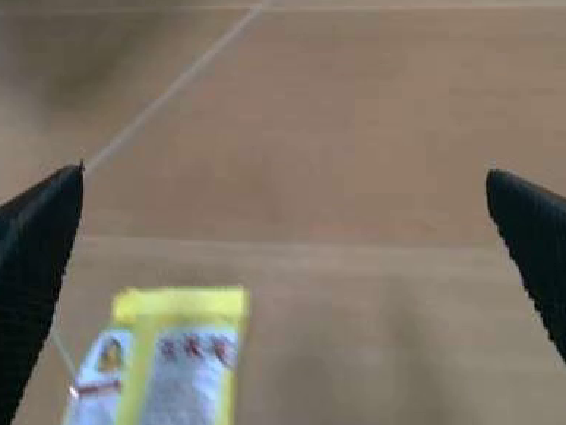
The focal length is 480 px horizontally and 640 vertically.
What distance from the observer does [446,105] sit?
298mm

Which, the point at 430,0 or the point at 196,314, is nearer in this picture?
the point at 196,314

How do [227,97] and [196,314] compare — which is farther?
[227,97]

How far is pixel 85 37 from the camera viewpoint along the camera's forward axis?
0.33 metres

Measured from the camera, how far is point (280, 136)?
29.2cm

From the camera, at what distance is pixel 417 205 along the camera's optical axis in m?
0.28

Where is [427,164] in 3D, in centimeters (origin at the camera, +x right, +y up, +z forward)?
(8.4, 2.2, 28.4)

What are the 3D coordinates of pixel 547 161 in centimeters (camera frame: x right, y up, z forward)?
(15.0, 2.2, 28.3)

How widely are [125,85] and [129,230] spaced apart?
8.4cm

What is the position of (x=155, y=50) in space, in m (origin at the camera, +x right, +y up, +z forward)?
(-0.090, 0.085, 0.319)

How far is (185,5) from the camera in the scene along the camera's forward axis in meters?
0.33

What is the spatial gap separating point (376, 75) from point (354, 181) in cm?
6.2

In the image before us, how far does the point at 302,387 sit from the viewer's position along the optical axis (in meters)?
0.24

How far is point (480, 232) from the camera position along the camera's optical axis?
0.27 meters

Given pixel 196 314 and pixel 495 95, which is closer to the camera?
pixel 196 314

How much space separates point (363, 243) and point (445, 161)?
6.4 centimetres

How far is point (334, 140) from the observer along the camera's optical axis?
0.953 ft

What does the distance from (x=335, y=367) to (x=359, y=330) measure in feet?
0.06

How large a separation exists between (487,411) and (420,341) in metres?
0.04

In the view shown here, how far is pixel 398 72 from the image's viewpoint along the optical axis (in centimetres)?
30.8

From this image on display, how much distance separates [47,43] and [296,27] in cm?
18.2
